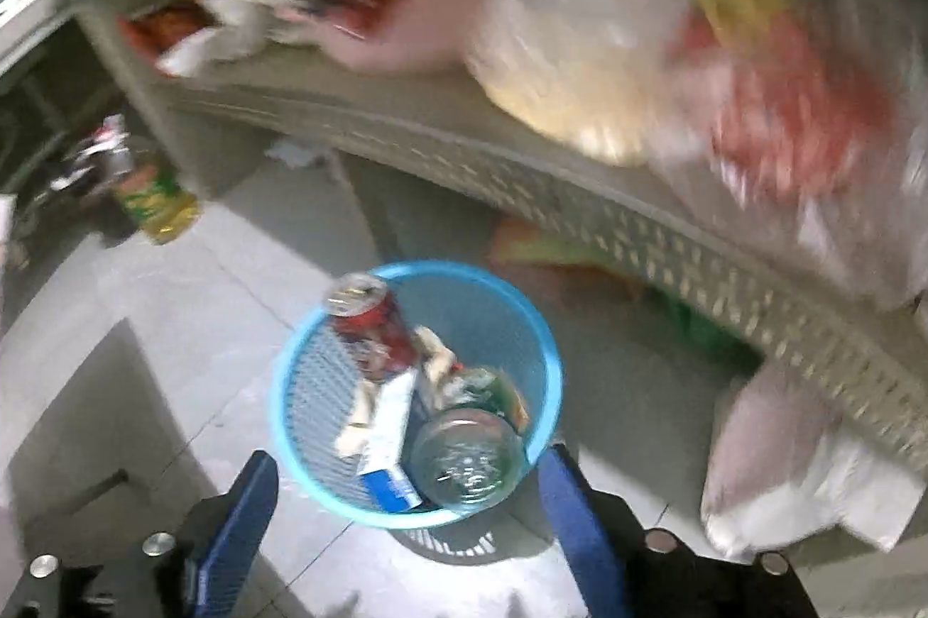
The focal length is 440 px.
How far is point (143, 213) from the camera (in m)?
0.907
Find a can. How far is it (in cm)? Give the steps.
Pixel: (361, 308)
Endpoints: (347, 275), (391, 375)
Span in the image = sqrt((391 - 347)^2 + (375 - 275)^2) = 109 px
Real span ≈ 10.3 cm
Depth = focal length * real span / span in the image = 440 * 10.3 / 109 = 41.6 cm
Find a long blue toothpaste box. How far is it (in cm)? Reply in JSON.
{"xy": [400, 404], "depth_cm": 37.9}
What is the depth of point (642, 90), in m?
0.192
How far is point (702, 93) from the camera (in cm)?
13.4
